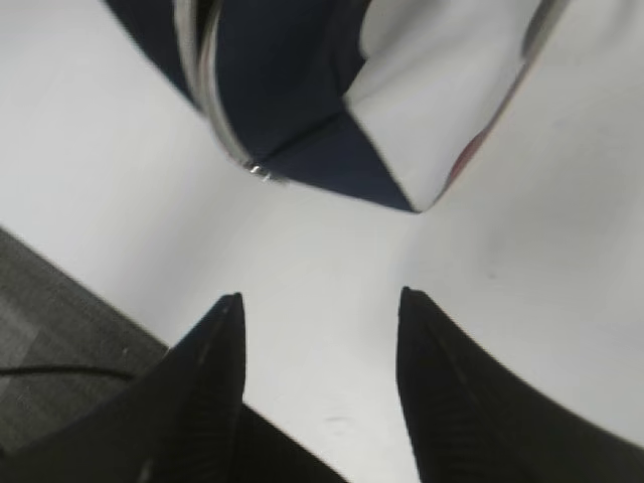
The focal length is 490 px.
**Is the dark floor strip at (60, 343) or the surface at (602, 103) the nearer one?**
It looks like the surface at (602, 103) is nearer.

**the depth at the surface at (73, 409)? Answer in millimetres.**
Roughly 1180 millimetres.

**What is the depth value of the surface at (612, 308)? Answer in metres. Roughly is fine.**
The camera is 0.27 metres from the surface at (612, 308).

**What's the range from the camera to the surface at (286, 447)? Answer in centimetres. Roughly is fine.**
About 30 centimetres from the camera.

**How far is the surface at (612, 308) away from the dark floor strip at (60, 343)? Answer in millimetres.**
I get 1292 millimetres.

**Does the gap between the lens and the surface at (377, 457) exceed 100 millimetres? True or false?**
true

